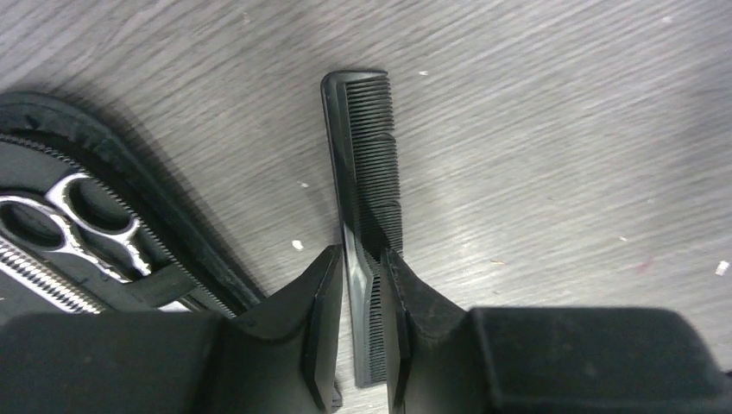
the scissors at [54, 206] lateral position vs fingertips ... left by 104 mm
